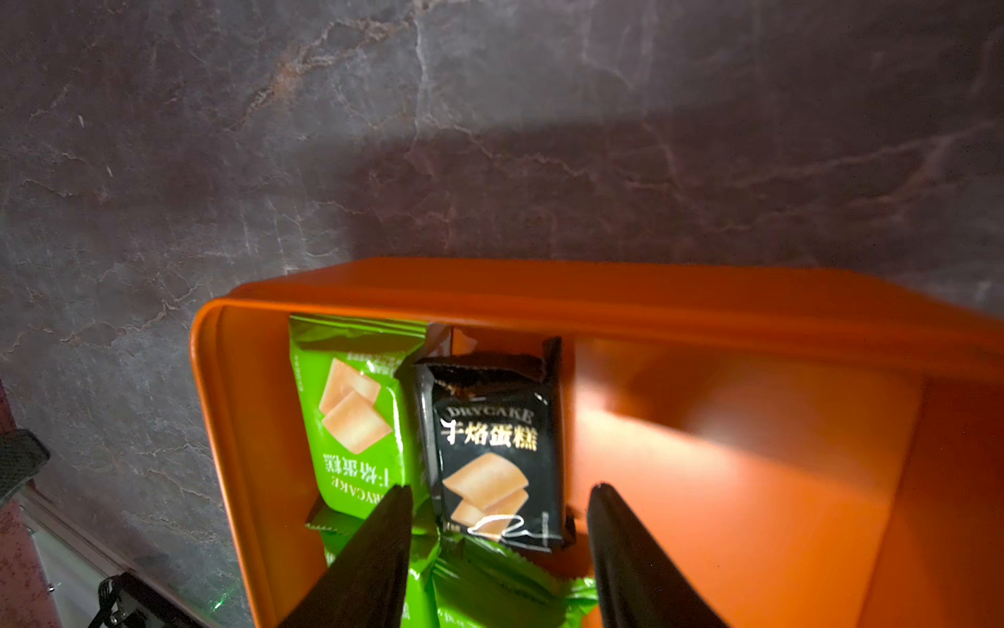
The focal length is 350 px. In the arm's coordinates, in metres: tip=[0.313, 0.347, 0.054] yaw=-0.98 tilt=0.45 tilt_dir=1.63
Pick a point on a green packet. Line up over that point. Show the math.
Green packet: at (346, 354)
Going straight down, the gripper lands at: (526, 454)
Offset right in the image ≈ -0.057 m
Offset up in the image ≈ 0.030 m
Image right, in the arm's axes = (cos(yaw), sin(yaw)) = (cos(-0.98), sin(-0.98)) = (0.557, -0.830)
Image up, in the arm's axes = (-sin(yaw), cos(yaw)) = (0.830, 0.557)
Move = offset right × image right + offset up × image up = -0.057 × (0.557, -0.830) + 0.030 × (0.830, 0.557) = (-0.007, 0.064) m
Target = tip + move = (0.313, 0.347) + (-0.007, 0.064) = (0.306, 0.411) m
Distance to move = √((-0.007)² + 0.064²) = 0.064 m
Lined up before the move (within 0.02 m)? 0.064 ≥ 0.02, so no
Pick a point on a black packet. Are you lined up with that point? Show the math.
Black packet: at (489, 395)
Going straight down, the gripper lands at: (526, 454)
Offset right in the image ≈ -0.012 m
Offset up in the image ≈ 0.019 m
Image right, in the arm's axes = (cos(yaw), sin(yaw)) = (cos(-0.98), sin(-0.98)) = (0.557, -0.830)
Image up, in the arm's axes = (-sin(yaw), cos(yaw)) = (0.830, 0.557)
Move = offset right × image right + offset up × image up = -0.012 × (0.557, -0.830) + 0.019 × (0.830, 0.557) = (0.009, 0.021) m
Target = tip + move = (0.313, 0.347) + (0.009, 0.021) = (0.322, 0.368) m
Distance to move = √(0.009² + 0.021²) = 0.023 m
Lined up (within 0.02 m)? 0.023 ≥ 0.02, so no
